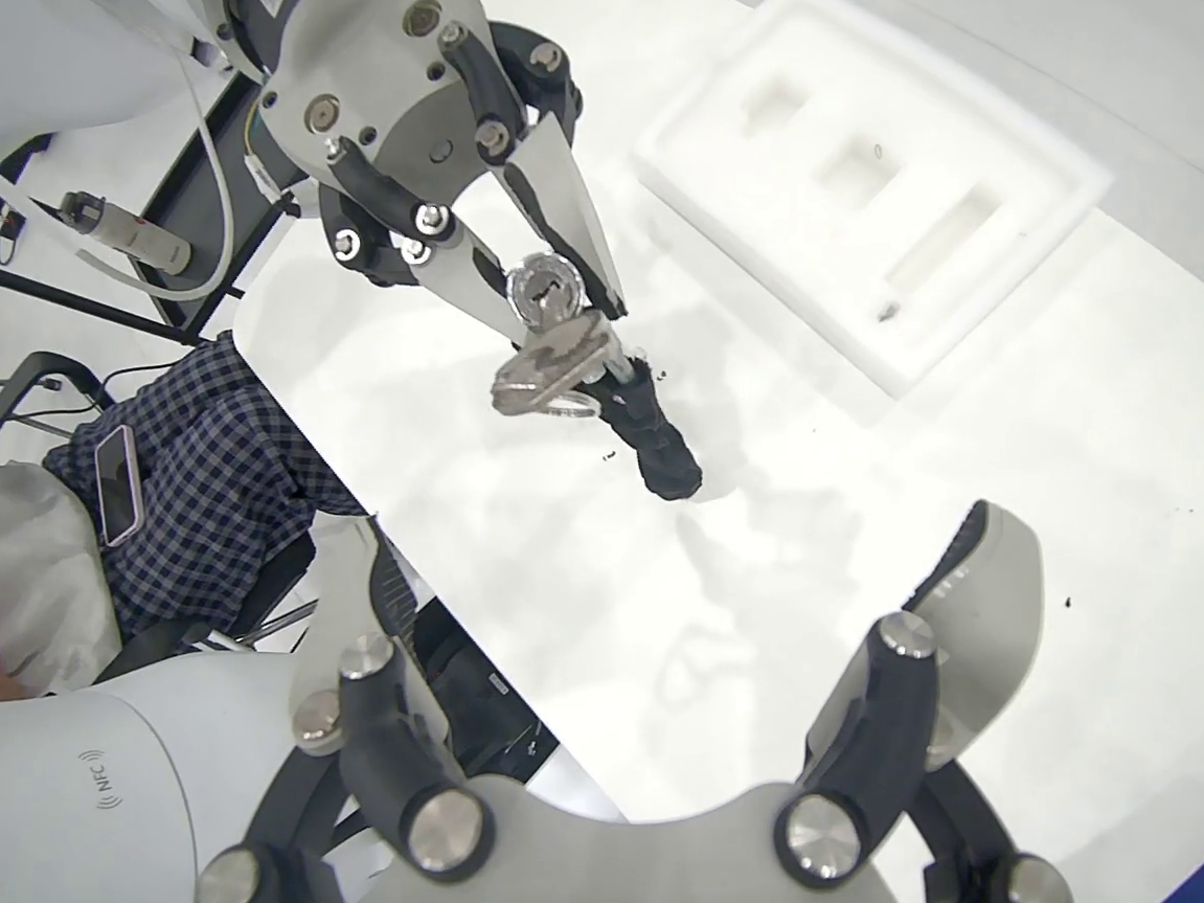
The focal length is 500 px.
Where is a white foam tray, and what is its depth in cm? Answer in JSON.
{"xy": [876, 185], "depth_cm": 36.9}
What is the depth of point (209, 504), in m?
0.569
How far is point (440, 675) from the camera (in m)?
0.820
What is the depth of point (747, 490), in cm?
40.8
